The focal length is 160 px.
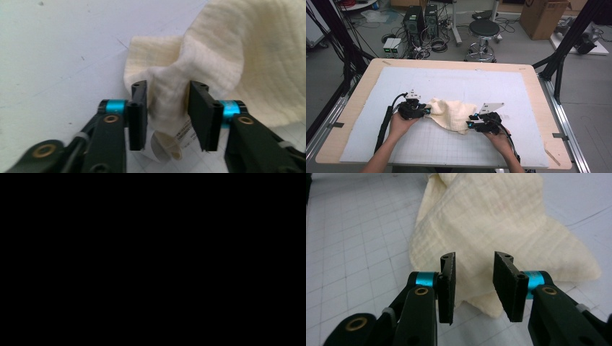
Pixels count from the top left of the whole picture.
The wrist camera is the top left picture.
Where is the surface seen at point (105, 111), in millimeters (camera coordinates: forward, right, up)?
(80, -25, -13)

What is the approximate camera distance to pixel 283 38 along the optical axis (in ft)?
0.347

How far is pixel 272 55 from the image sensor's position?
11.7cm

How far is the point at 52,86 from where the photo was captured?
142 millimetres

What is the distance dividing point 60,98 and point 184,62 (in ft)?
0.364

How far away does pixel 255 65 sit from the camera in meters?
0.130

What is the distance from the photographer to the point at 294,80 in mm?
116

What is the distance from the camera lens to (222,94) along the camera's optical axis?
0.392 ft

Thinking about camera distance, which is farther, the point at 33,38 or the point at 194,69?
the point at 33,38

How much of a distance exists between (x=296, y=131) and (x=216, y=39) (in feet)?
0.358

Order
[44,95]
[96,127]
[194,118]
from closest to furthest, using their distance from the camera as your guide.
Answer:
[96,127] → [194,118] → [44,95]

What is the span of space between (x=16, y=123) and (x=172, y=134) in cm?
12.4

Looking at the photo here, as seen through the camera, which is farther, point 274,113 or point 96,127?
point 274,113

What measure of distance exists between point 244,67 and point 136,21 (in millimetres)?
130

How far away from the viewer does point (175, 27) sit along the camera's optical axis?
0.625ft

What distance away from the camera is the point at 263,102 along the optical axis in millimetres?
132

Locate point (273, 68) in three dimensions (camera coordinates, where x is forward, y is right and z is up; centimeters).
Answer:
(12.1, 9.4, 1.4)
